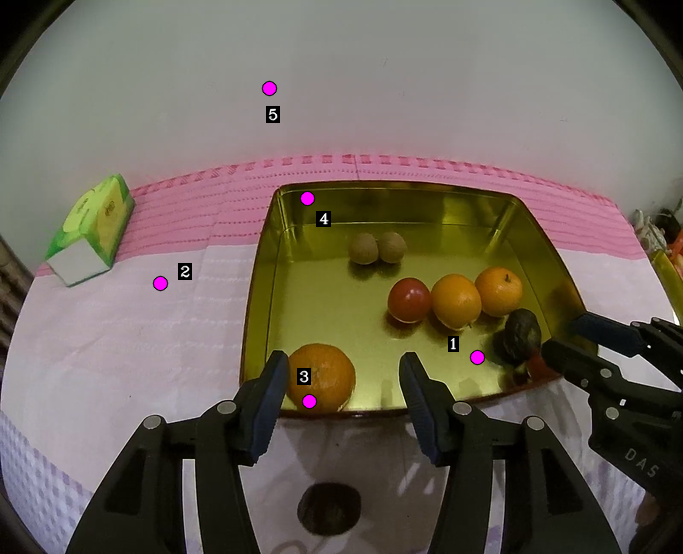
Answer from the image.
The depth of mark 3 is 5.0 inches.
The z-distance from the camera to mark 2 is 8.0 inches.
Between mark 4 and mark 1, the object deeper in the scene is mark 4.
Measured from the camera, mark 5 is 9.2 inches away.
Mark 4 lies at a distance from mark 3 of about 6.3 inches.
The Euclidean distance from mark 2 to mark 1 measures 10.9 inches.
